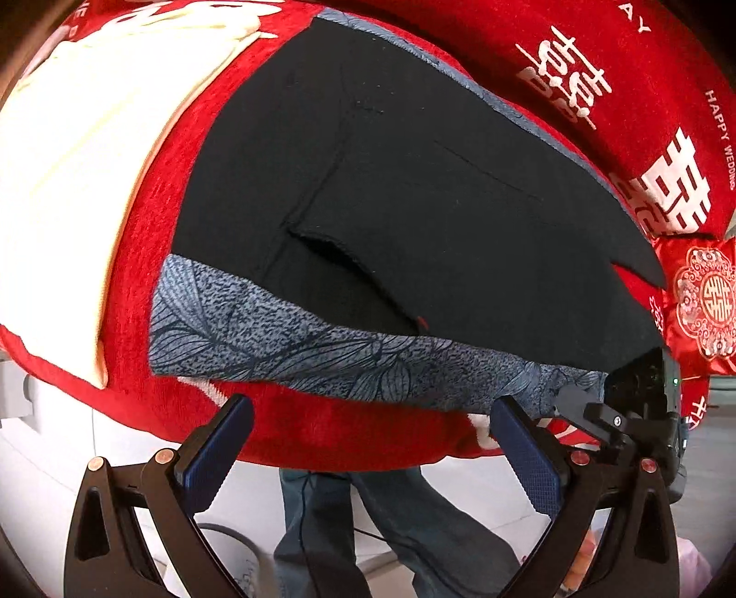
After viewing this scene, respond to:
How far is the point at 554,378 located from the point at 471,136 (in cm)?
21.2

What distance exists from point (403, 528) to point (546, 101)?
64.0cm

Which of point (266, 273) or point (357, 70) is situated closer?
point (266, 273)

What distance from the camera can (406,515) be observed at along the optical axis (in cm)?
32.6

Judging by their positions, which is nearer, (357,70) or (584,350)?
(357,70)

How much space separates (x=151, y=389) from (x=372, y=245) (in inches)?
5.75

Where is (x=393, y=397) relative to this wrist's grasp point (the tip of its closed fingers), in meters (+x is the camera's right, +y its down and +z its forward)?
(0.013, 0.010, 0.014)

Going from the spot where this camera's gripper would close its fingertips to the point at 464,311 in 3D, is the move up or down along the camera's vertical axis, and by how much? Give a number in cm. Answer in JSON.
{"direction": "up", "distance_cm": 3.5}

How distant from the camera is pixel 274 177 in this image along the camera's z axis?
0.377ft

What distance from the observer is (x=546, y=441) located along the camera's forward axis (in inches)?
2.77

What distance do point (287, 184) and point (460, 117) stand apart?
177 mm

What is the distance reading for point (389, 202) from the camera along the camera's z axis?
0.455 ft

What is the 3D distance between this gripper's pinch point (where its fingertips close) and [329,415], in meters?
0.046

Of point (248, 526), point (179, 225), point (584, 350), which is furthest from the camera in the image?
point (248, 526)

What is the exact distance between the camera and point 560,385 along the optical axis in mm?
201

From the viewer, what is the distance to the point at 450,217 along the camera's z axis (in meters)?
0.158

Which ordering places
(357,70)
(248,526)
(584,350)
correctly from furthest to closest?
1. (248,526)
2. (584,350)
3. (357,70)

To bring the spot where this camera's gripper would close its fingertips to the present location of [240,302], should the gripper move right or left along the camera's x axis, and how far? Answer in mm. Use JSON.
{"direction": "left", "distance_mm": 50}

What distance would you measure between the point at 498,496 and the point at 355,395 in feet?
2.938

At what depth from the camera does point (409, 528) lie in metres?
0.298

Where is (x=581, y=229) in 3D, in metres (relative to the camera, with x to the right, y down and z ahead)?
(0.233, -0.091, 0.237)

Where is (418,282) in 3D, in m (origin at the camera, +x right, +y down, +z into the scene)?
(0.025, -0.015, 0.141)

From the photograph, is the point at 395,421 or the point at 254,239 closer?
the point at 254,239

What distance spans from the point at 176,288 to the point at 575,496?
0.147m

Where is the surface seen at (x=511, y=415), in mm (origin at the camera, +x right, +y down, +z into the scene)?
(52, 37, 89)

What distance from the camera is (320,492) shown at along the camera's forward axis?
1.473 feet

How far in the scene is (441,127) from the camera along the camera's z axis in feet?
0.575
